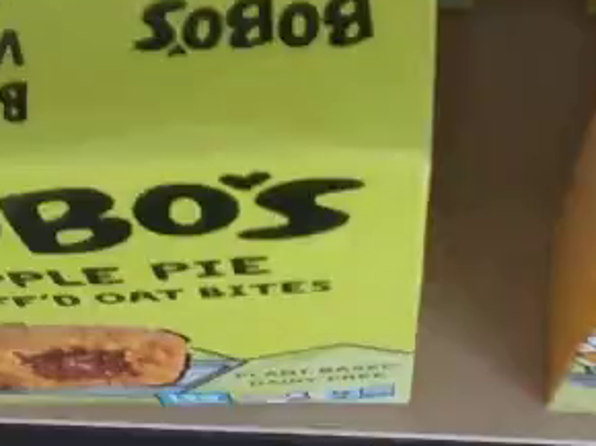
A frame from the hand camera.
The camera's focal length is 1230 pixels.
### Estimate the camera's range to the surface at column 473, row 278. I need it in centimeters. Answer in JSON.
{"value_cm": 33.9}

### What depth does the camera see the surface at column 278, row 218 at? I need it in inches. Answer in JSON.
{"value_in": 8.4}

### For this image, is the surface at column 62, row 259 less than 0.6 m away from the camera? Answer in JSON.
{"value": true}

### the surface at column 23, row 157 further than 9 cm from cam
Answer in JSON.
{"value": true}

